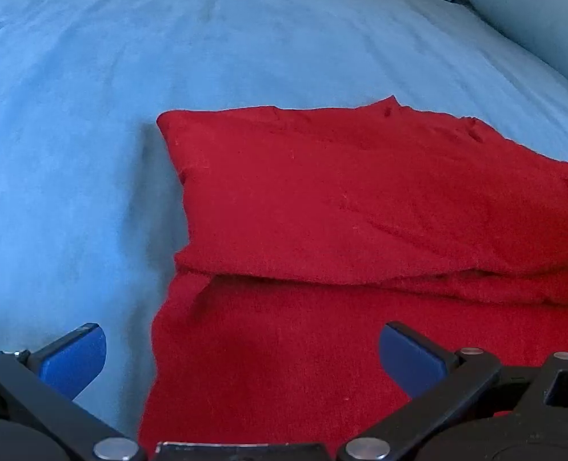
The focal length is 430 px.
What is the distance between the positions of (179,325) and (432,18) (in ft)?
2.642

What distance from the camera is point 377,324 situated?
0.610ft

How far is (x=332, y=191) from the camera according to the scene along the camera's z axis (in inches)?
9.53

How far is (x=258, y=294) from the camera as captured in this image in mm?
185

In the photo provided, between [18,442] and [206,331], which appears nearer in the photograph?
[18,442]

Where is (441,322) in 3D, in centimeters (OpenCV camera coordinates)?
(7.8, 4.5, 19.5)

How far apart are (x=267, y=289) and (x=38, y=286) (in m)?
0.104

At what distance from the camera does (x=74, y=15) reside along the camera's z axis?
0.422 metres

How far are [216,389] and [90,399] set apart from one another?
0.158 feet

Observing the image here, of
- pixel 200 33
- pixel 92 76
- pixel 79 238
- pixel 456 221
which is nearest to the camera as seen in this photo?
pixel 79 238

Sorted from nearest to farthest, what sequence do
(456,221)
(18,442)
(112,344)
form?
(18,442) < (112,344) < (456,221)

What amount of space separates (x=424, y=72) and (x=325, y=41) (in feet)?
0.415

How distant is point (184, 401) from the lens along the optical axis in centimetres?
14.3

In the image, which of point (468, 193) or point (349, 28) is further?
point (349, 28)

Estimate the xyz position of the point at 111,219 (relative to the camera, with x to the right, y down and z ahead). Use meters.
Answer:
(-0.088, -0.006, 0.202)

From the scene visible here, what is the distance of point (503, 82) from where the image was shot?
0.533 metres

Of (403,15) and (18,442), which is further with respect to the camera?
(403,15)

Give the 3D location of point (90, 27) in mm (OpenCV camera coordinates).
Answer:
(-214, -231, 398)

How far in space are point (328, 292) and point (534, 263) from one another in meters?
0.145

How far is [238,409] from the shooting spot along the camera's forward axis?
146mm

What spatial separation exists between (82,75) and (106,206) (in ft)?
0.580

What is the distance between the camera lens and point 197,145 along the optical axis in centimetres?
24.8

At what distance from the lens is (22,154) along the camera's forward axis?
0.225 meters
